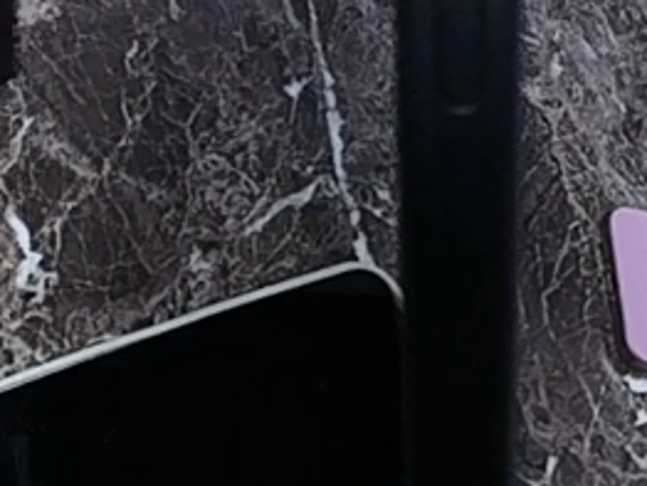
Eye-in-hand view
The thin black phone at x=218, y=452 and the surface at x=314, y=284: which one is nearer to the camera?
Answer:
the thin black phone at x=218, y=452
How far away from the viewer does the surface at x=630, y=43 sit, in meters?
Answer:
roughly 0.395 m
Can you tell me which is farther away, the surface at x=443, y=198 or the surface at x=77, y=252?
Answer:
the surface at x=77, y=252
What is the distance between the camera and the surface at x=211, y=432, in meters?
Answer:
roughly 0.232 m
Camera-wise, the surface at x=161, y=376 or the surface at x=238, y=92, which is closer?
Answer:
the surface at x=161, y=376
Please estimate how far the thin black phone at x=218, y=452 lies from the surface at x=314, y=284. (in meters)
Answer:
roughly 0.063 m
